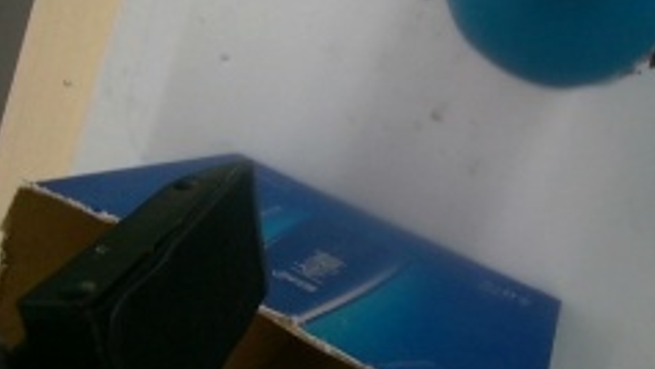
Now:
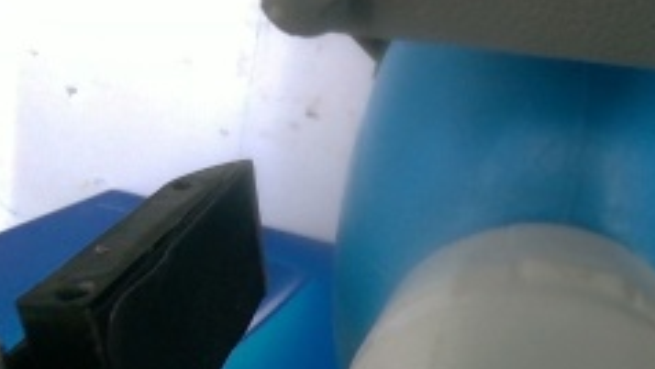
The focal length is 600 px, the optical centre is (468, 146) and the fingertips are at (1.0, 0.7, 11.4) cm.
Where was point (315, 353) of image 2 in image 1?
[419, 321]
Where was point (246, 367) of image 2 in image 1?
[363, 320]
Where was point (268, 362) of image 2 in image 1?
[382, 321]
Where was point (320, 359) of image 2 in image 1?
[423, 327]
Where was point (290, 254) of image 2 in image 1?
[398, 244]
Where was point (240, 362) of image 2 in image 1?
[360, 314]
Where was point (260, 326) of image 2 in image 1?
[365, 295]
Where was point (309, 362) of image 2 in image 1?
[415, 327]
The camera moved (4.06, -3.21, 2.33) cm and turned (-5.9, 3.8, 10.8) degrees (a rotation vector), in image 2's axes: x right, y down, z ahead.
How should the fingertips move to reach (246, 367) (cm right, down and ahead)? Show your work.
In image 1: (363, 320)
Lens distortion: small
Without the rotation = (363, 320) rotated by (5.9, -3.8, -10.8) degrees = (353, 277)
Parallax in x = 353 − 246 = 107 px
Pixels from centre = 353 − 468 = -115 px
Depth = (focal length × move right − pixels from centre × move ahead) ÷ parallax = (600 × 4.06 − (-115) × 2.33) ÷ 107 = (2436 − (-267.95)) ÷ 107 = 2703.95 ÷ 107 = 25.3 cm
Right of the camera ≈ -9.5 cm
Down from the camera ≈ 9.4 cm
Offset = (right, down, depth) − fingertips = (-9.5, 9.4, 25.3) − (1.0, 0.7, 11.4) = (-10.5, 8.7, 13.9) cm
Would the fingertips close on that exact spot? no
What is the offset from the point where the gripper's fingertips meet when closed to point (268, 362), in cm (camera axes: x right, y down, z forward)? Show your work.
In image 1: (382, 321)
Lens distortion: small
Without the rotation = (382, 321) rotated by (5.9, -3.8, -10.8) degrees = (372, 274)
Parallax in x = 372 − 268 = 104 px
Pixels from centre = 372 − 468 = -96 px
Depth = (focal length × move right − pixels from centre × move ahead) ÷ parallax = (600 × 4.06 − (-96) × 2.33) ÷ 104 = (2436 − (-223.68)) ÷ 104 = 2659.68 ÷ 104 = 25.6 cm
Right of the camera = (x − centre x) × depth ÷ focal length = (268 − 468) × 25.6 ÷ 600 = -8.5 cm
Down from the camera = (y − centre y) × depth ÷ focal length = (362 − 146) × 25.6 ÷ 600 = 9.2 cm
Offset = (right, down, depth) − fingertips = (-8.5, 9.2, 25.6) − (1.0, 0.7, 11.4) = (-9.5, 8.5, 14.2) cm
Would the fingertips close on that exact spot? no
